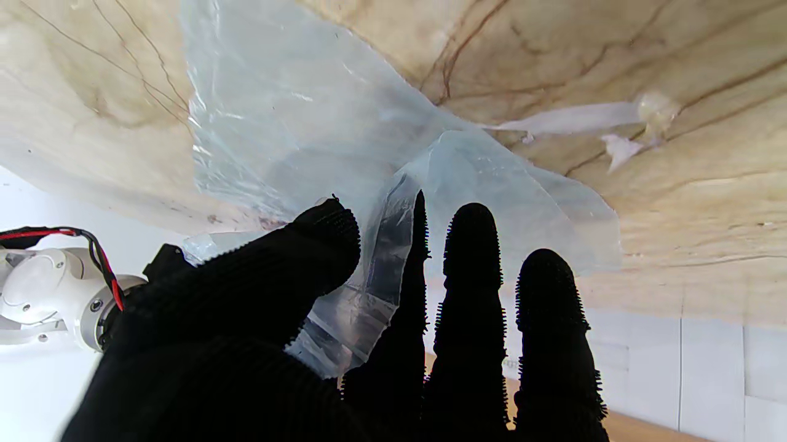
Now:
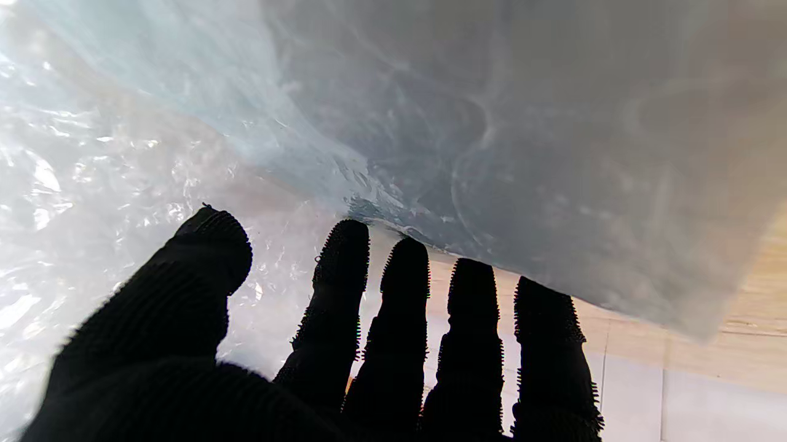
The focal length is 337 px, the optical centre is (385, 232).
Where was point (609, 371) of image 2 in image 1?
[686, 332]
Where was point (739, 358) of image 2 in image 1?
[754, 292]
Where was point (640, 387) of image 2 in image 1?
[720, 345]
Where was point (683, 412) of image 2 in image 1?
[767, 365]
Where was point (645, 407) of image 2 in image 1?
[726, 364]
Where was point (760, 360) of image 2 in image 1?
[768, 291]
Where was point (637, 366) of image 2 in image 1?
[715, 326]
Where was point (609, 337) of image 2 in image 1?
[648, 290]
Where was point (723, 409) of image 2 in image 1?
out of view
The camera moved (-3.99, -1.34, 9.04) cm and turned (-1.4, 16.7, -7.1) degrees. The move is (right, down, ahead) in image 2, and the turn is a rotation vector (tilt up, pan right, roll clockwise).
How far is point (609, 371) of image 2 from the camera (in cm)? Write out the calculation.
In image 1: (686, 332)
Lens distortion: small
With the camera's turn undone = (686, 332) rotated by (1.4, -16.7, 7.1) degrees = (531, 331)
Disparity in x = 531 - 609 = -78 px
Pixels from centre = 531 - 385 = 146 px
Depth = (focal length * move right - pixels from centre * move ahead) / disparity = (337 * (-3.99) - 146 * 9.04) / (-78) = (-1344.63 - 1319.84) / (-78) = -2664.47 / (-78) = 34.2 cm
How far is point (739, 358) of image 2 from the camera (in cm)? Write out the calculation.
In image 1: (754, 292)
Lens distortion: too large to triangulate
Estimated depth ≈ 19.2 cm
